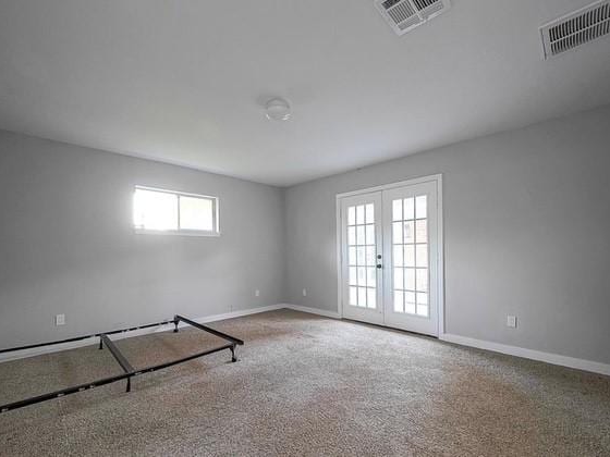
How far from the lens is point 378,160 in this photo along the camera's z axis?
4.49m

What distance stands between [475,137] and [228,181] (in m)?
3.89

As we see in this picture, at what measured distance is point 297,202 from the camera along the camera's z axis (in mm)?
5917

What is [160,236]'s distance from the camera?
4440mm

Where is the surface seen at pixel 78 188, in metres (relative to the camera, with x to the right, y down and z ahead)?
(-2.88, -0.51, 3.72)

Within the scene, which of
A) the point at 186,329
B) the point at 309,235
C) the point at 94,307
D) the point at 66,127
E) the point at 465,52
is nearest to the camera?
the point at 465,52

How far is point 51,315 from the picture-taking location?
11.4 feet

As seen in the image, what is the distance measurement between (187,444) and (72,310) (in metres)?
2.80

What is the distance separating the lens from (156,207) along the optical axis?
14.8ft

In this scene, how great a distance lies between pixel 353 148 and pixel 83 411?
12.5 feet

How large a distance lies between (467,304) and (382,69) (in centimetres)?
297

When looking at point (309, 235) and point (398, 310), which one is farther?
point (309, 235)

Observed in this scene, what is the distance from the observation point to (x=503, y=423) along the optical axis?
2.01m

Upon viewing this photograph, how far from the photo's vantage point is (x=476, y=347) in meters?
3.56

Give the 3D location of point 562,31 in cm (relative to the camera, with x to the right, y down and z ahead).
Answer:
(163, -125, 187)

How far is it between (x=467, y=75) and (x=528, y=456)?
2.60m

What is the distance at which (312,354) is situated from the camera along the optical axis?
3.37 meters

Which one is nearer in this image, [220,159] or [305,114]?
[305,114]

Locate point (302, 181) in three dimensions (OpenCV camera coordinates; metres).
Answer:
(-0.06, -0.92, 5.70)

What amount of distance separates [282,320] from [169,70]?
393 centimetres

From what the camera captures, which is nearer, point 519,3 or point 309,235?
point 519,3

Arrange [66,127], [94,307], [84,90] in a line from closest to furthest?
[84,90] < [66,127] < [94,307]

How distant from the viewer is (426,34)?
1.87 meters
